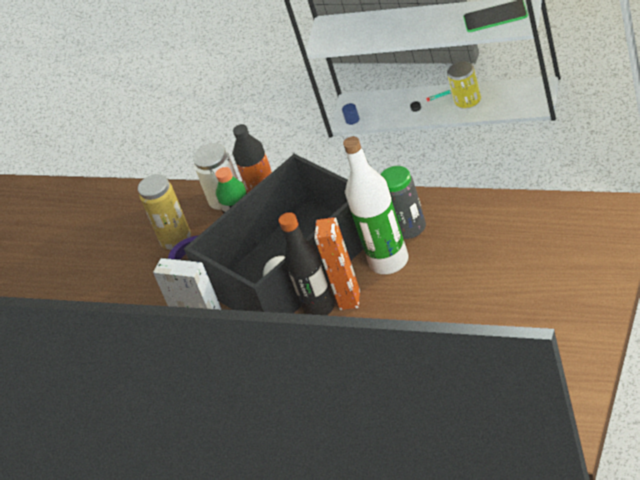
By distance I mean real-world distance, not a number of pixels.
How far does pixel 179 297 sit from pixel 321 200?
1.235 ft

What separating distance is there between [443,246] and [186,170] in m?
1.699

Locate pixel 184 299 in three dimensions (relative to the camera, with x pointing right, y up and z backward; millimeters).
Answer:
(-250, -110, -3339)

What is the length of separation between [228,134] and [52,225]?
4.504 ft

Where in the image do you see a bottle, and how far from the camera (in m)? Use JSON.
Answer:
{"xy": [305, 270], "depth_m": 3.257}

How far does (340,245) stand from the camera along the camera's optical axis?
10.671 ft

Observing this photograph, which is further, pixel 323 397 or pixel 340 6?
pixel 340 6

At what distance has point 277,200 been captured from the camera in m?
3.513

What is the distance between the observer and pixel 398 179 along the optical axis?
334.8cm

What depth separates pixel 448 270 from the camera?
334.8cm

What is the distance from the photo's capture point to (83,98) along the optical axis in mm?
5329

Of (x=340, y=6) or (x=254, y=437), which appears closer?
(x=254, y=437)

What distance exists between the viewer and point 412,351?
2742 mm

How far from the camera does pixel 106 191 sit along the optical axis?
3.760 meters

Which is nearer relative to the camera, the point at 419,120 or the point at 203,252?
the point at 203,252

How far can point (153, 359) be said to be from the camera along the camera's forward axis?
295.9 centimetres

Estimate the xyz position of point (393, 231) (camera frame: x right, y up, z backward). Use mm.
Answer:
(135, 16, -3324)

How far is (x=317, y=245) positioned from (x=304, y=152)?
157.9cm
